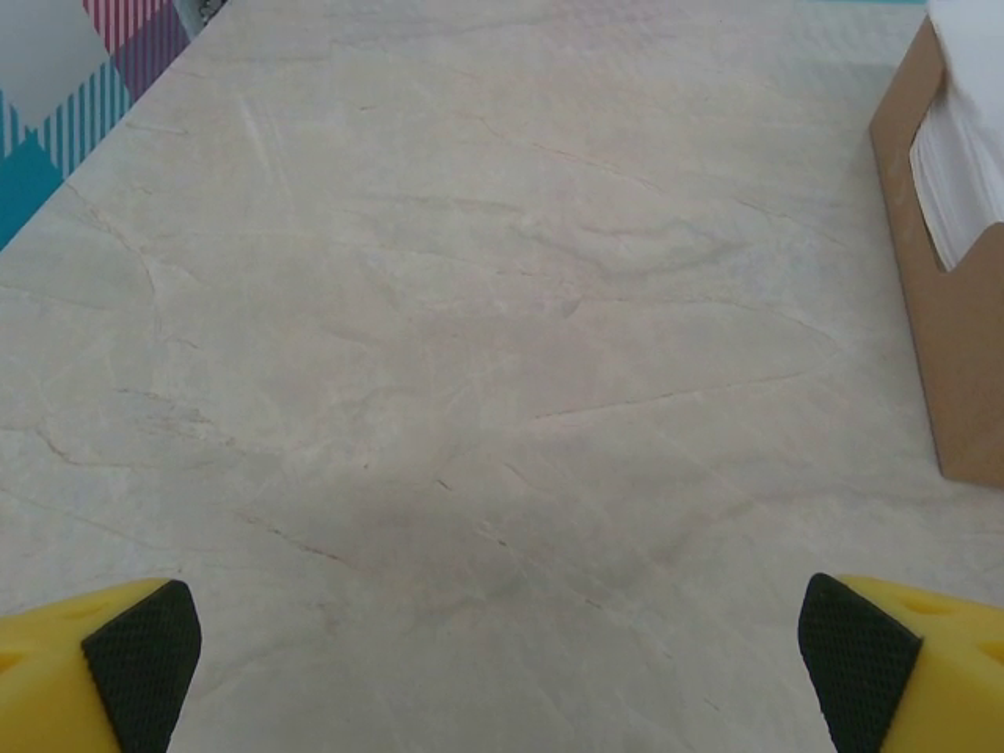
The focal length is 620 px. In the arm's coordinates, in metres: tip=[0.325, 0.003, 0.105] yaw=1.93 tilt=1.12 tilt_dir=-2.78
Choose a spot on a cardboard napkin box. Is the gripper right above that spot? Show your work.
Cardboard napkin box: pixel (957, 306)
Going straight down, the gripper lands at: (499, 715)
Offset right in the picture ~ 0.152 m
Offset up in the picture ~ 0.113 m
Picture right, in the arm's axes = (cos(yaw), sin(yaw)) = (cos(1.93), sin(1.93)) = (-0.352, 0.936)
Picture up, in the arm's axes = (-sin(yaw), cos(yaw)) = (-0.936, -0.352)
Move = offset right * picture right + offset up * picture up = 0.152 * (-0.352, 0.936) + 0.113 * (-0.936, -0.352) = (-0.159, 0.102) m
Target = tip + move = (0.325, 0.003) + (-0.159, 0.102) = (0.166, 0.105) m
Length of the move = sqrt((-0.159)**2 + 0.102**2) = 0.189 m
Lined up (within 0.02 m)? 0.189 >= 0.02, so no
